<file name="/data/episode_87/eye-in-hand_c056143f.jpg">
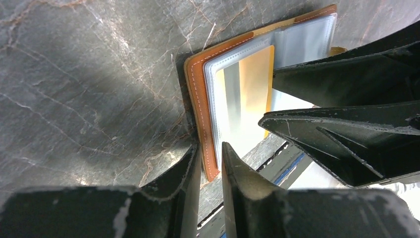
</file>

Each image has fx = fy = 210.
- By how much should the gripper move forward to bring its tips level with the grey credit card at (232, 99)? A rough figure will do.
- 2 cm from the fingertips.
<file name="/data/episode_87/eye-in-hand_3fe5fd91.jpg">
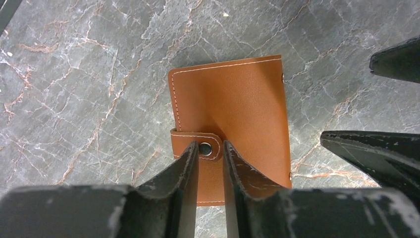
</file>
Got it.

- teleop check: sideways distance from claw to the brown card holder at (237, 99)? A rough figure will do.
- Probably 2 cm to the right.
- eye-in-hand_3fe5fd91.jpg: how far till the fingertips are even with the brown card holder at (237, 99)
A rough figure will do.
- Approximately 2 cm.
